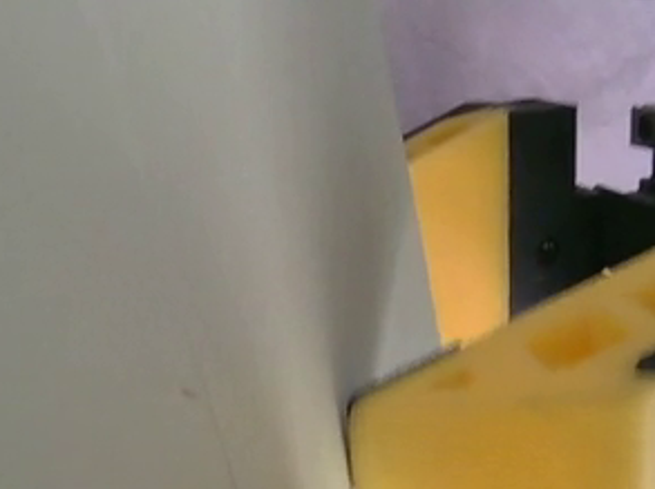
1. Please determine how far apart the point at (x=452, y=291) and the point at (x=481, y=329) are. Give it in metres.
Looks like 0.012 m.
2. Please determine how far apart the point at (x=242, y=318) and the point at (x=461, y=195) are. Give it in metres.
Looks like 0.099 m.
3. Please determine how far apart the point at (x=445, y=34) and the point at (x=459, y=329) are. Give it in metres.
Looks like 0.081 m.
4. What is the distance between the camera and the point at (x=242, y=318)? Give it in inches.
Close to 4.1 in.
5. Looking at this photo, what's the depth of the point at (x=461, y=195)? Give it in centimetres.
About 19.3 cm from the camera.
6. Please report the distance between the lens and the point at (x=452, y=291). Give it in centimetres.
19.7 cm.
